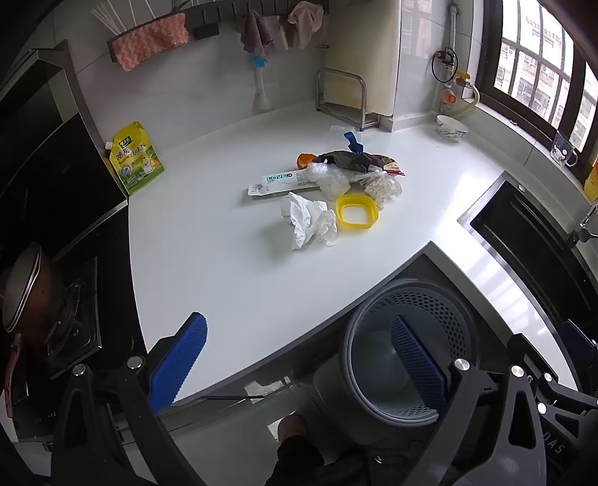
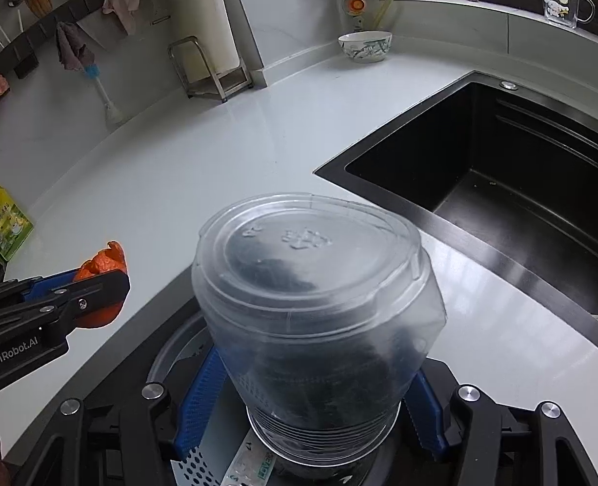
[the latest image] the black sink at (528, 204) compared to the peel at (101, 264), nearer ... the peel
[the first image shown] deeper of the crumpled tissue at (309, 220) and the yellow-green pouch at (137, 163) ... the yellow-green pouch
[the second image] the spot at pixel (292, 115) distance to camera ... 435 mm
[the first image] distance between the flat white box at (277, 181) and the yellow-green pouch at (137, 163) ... 406 mm
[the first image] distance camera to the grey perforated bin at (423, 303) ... 415 mm
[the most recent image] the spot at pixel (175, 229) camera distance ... 321 mm
